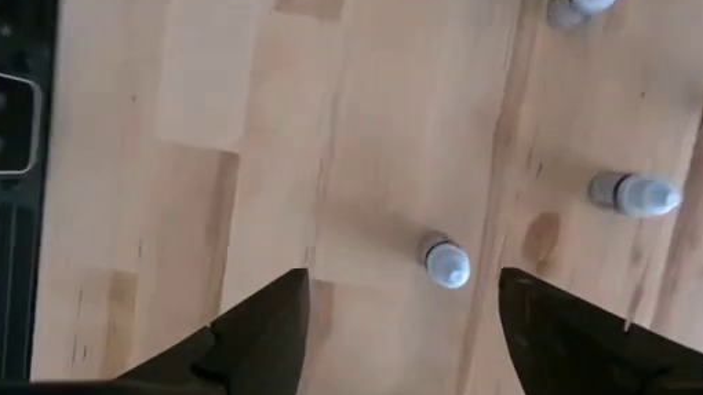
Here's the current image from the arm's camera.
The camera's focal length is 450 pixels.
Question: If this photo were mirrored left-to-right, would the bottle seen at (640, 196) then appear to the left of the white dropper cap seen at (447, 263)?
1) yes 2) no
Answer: 1) yes

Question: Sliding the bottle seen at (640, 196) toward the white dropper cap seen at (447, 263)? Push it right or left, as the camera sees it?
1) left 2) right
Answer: 1) left

